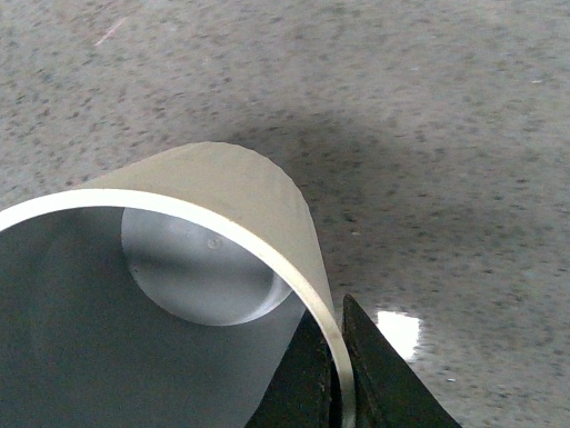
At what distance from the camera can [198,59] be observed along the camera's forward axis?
20.6 cm

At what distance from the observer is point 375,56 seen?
19.8 centimetres

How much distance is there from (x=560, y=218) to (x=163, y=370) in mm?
174

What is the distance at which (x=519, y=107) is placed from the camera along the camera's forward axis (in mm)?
193

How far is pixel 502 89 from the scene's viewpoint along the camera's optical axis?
0.634ft

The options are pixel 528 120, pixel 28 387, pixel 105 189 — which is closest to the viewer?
pixel 105 189

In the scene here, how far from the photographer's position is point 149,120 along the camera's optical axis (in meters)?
0.21

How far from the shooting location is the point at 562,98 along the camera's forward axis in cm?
19.1

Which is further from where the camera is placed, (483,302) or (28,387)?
(483,302)

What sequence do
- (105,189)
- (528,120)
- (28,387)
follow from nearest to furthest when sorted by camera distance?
(105,189) → (28,387) → (528,120)

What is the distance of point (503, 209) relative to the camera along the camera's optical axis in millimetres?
195

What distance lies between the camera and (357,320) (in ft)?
0.29

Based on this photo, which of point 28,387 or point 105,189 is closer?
point 105,189

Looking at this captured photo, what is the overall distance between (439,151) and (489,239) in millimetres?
45

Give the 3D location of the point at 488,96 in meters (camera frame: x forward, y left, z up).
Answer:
(0.194, -0.090, 0.052)

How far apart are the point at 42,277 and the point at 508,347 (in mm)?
186

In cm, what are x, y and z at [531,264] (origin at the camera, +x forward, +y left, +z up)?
(19.4, -10.8, -2.2)

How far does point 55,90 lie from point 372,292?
0.18m

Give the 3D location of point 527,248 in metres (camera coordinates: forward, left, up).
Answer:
(0.194, -0.107, -0.015)

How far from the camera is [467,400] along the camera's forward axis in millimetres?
198

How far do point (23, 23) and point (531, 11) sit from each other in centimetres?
23.9

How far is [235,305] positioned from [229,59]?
4.47 inches

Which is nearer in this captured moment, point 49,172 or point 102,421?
point 102,421
